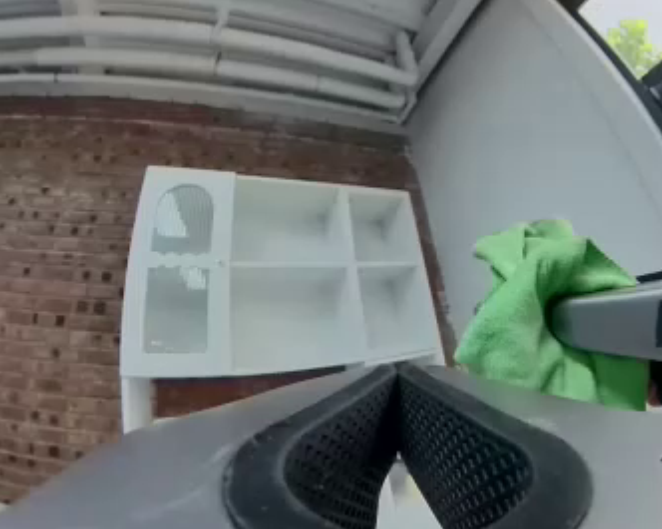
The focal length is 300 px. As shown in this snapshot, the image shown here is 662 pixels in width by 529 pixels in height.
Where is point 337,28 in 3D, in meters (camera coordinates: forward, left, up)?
(1.385, 0.007, 1.305)

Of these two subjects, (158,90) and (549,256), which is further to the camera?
(158,90)

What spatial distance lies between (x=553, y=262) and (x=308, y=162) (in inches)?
59.18

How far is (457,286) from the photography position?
54.59 inches

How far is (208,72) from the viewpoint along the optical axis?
1200 mm

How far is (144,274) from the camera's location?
0.849 metres

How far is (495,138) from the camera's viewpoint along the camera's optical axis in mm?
1095

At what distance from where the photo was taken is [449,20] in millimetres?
1130

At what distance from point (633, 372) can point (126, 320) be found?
3.286 feet

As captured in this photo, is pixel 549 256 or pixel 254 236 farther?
pixel 254 236

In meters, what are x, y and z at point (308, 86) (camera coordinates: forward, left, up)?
(1.318, 0.136, 0.853)

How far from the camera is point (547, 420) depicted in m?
0.063

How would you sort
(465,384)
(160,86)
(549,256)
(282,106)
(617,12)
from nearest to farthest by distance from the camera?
1. (465,384)
2. (549,256)
3. (617,12)
4. (160,86)
5. (282,106)

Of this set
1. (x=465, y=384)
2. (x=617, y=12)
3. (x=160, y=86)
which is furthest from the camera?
(x=160, y=86)

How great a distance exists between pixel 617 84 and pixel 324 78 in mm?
1252

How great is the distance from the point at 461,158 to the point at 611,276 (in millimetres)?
1393

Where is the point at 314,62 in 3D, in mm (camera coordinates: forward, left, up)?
(1195, 106, 907)

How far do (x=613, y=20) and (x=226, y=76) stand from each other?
1812 mm

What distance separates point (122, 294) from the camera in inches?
43.00

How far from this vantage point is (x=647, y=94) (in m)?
0.564

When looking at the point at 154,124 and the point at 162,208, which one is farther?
the point at 154,124

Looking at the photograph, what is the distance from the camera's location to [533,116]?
0.898m

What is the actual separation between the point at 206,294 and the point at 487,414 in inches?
35.75
